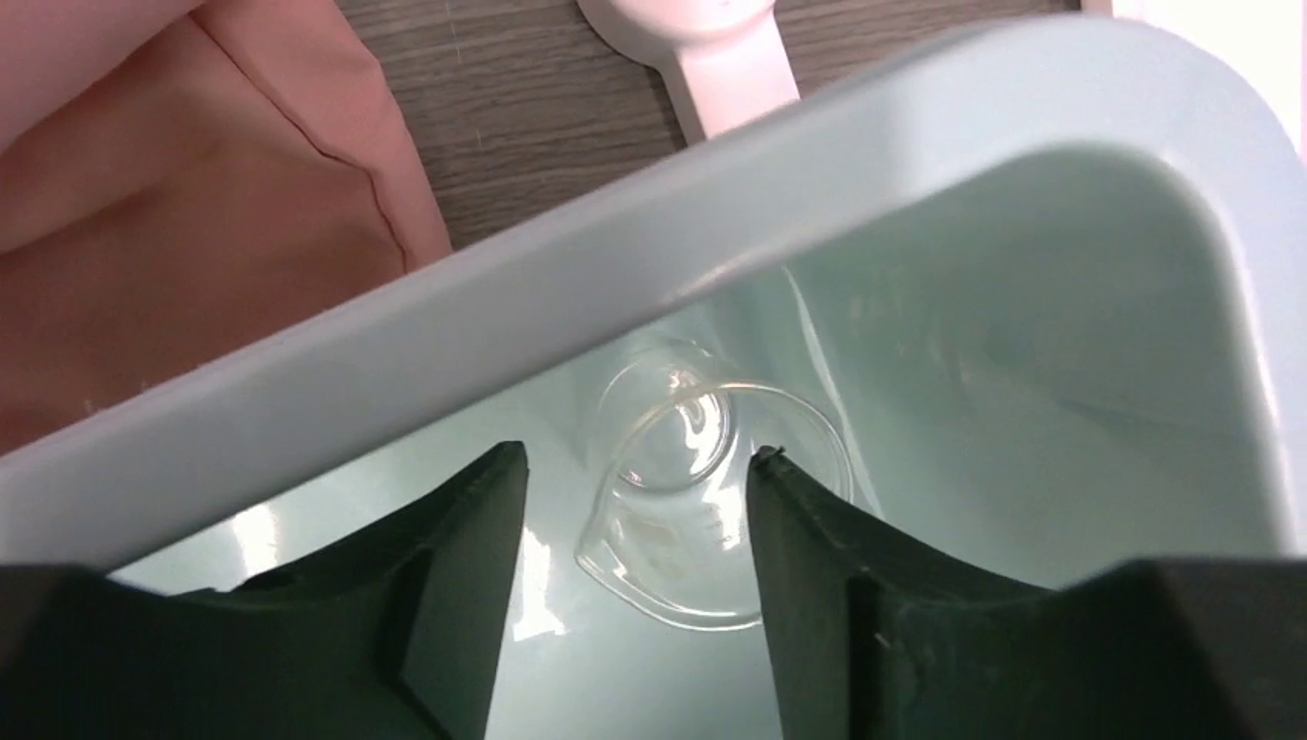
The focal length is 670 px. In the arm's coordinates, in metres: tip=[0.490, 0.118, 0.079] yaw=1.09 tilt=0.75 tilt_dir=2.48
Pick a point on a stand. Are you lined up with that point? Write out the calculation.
Stand: pixel (709, 62)
Going straight down, the gripper lands at: (604, 412)
Error right in the picture: about 0.026 m
Error up in the picture: about 0.096 m
Picture right, in the arm's axes = (cos(yaw), sin(yaw)) = (cos(1.09), sin(1.09)) = (0.462, 0.887)
Picture up, in the arm's axes = (-sin(yaw), cos(yaw)) = (-0.887, 0.462)
Move = error right * picture right + error up * picture up = 0.026 * (0.462, 0.887) + 0.096 * (-0.887, 0.462) = (-0.073, 0.067) m
New position = tip + move = (0.490, 0.118) + (-0.073, 0.067) = (0.417, 0.185) m
Length of the move = sqrt((-0.073)^2 + 0.067^2) = 0.099 m
Lined up (within 0.02 m)? 0.099 >= 0.02, so no
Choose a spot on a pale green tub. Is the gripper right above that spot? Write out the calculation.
Pale green tub: pixel (771, 201)
Going straight down, the gripper lands at: (604, 412)
Error right in the picture: about 0.001 m
Error up in the picture: about 0.047 m
Picture right, in the arm's axes = (cos(yaw), sin(yaw)) = (cos(1.09), sin(1.09)) = (0.462, 0.887)
Picture up, in the arm's axes = (-sin(yaw), cos(yaw)) = (-0.887, 0.462)
Move = error right * picture right + error up * picture up = 0.001 * (0.462, 0.887) + 0.047 * (-0.887, 0.462) = (-0.041, 0.023) m
New position = tip + move = (0.490, 0.118) + (-0.041, 0.023) = (0.449, 0.141) m
Length of the move = sqrt((-0.041)^2 + 0.023^2) = 0.047 m
Lined up (within 0.02 m)? 0.047 >= 0.02, so no
